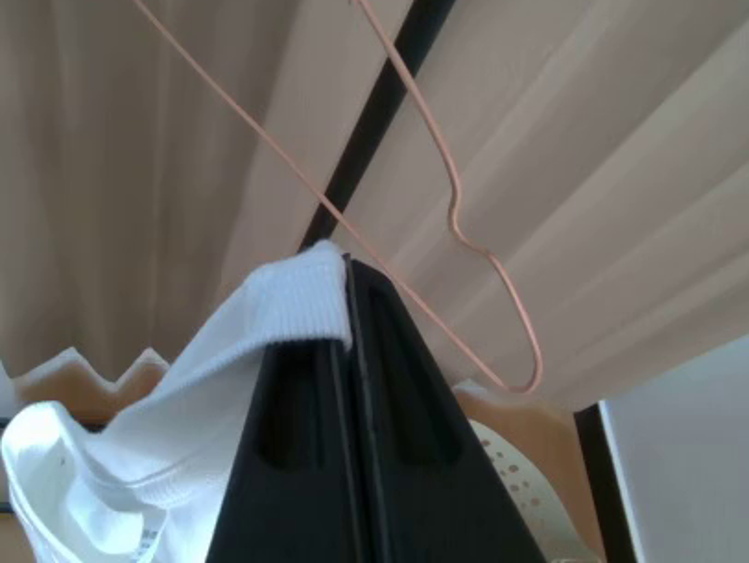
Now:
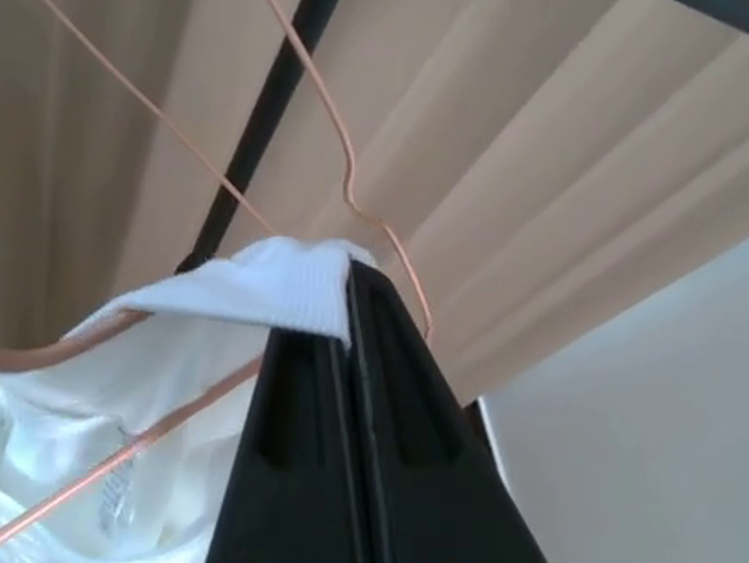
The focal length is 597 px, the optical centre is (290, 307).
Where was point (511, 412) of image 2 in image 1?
[633, 422]
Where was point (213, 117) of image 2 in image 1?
[317, 122]
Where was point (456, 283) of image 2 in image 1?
[575, 287]
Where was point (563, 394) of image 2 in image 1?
[695, 408]
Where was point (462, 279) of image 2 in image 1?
[581, 283]
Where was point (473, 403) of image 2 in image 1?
[592, 407]
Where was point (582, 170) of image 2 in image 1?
[730, 170]
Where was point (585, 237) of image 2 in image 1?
[731, 241]
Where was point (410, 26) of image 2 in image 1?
[531, 24]
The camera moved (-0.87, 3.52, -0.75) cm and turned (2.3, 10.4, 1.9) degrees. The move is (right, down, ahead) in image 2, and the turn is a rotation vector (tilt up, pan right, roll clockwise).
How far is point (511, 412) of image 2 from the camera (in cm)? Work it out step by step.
Same point in image 1: (633, 422)
Lens distortion: small
Without the rotation = (633, 422) rotated by (-2.3, -10.4, -1.9) degrees = (507, 428)
Disparity in y = 428 - 412 = 16 px
Pixels from centre = 428 - 307 = 121 px
Depth = (focal length * move down - pixels from centre * move ahead) / disparity = (597 * 3.52 - 121 * (-0.75)) / 16 = (2101.44 - (-90.75)) / 16 = 2192.19 / 16 = 137.0 cm
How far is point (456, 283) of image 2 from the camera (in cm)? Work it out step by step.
Same point in image 1: (575, 287)
Lens distortion: small
Without the rotation = (575, 287) rotated by (-2.3, -10.4, -1.9) degrees = (451, 304)
Disparity in y = 304 - 283 = 21 px
Pixels from centre = 304 - 307 = -3 px
Depth = (focal length * move down - pixels from centre * move ahead) / disparity = (597 * 3.52 - (-3) * (-0.75)) / 21 = (2101.44 - 2.25) / 21 = 2099.19 / 21 = 100.0 cm
